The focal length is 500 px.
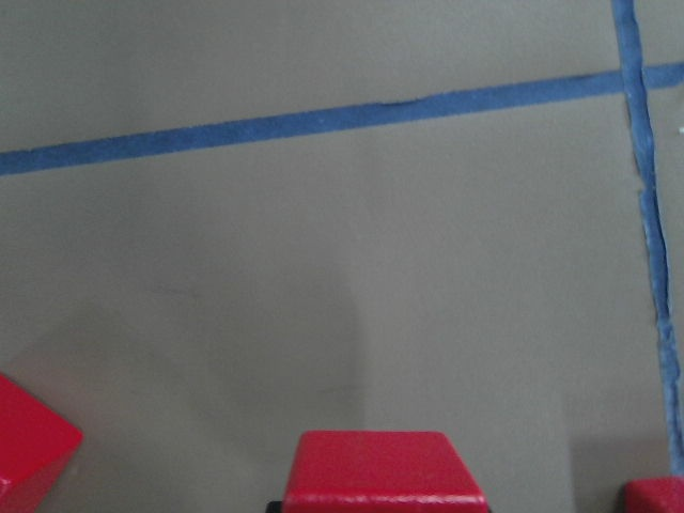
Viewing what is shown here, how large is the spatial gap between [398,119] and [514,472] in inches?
6.33

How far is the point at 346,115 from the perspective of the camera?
0.22m

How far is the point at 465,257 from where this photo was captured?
0.21m

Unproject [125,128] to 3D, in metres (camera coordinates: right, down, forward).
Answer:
(-0.095, -0.057, 0.217)

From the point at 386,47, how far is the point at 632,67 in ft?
0.35

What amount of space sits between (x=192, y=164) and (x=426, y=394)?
14.2cm

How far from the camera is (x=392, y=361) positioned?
215mm

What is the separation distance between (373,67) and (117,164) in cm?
11.9

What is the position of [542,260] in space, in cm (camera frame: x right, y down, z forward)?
(8.6, 0.0, 21.4)

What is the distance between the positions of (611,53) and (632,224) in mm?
75

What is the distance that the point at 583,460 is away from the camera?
214 millimetres

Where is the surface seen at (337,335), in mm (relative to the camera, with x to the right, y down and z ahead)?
(-2, 33, 215)

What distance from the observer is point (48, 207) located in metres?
0.22

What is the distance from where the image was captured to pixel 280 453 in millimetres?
215

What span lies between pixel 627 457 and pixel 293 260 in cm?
16.8

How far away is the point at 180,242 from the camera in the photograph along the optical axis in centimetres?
21.6

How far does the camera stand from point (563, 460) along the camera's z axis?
8.42 inches

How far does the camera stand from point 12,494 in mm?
175
